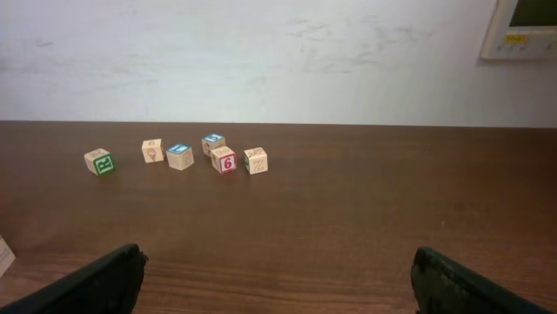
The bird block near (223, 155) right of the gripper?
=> no
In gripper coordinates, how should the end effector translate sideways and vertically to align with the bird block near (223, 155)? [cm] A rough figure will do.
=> 9 centimeters left / 11 centimeters down
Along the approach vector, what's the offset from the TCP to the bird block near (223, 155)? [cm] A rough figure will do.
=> about 33 centimeters
